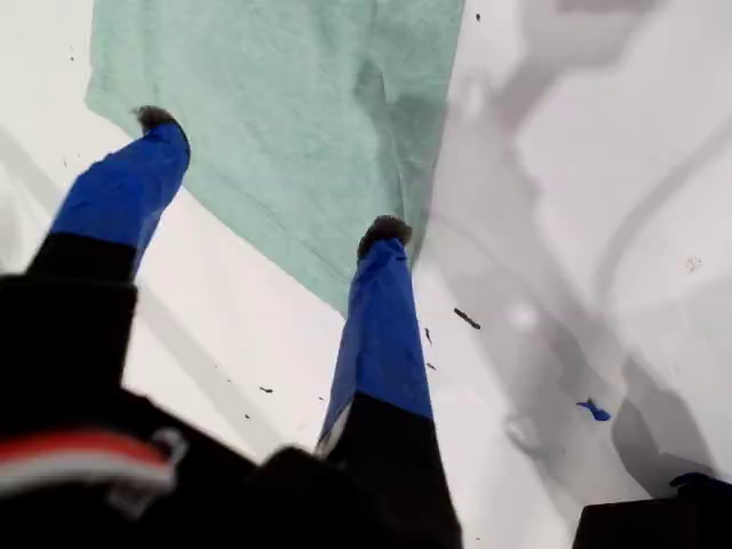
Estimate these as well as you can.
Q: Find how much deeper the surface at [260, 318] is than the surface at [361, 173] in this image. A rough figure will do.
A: The difference in camera distance, the surface at [260, 318] minus the surface at [361, 173], is 71 millimeters.
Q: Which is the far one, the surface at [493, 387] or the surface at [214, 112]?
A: In this photo, of the surface at [493, 387] and the surface at [214, 112], the more distant one is the surface at [214, 112].
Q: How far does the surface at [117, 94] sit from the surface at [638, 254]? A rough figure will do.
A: From the surface at [638, 254] to the surface at [117, 94] it is 331 millimeters.
